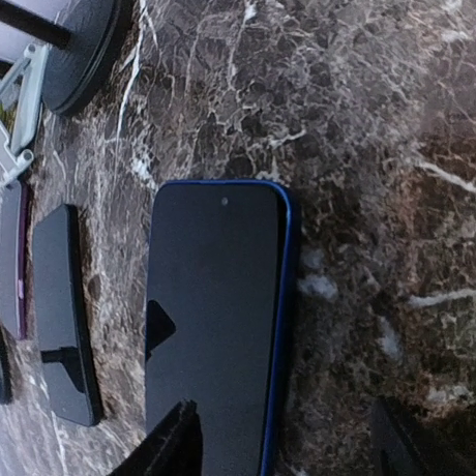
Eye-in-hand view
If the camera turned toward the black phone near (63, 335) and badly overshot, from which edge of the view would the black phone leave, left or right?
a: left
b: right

b

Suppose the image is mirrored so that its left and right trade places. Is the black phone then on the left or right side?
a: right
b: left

a

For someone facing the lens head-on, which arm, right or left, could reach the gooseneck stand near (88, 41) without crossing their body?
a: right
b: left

a

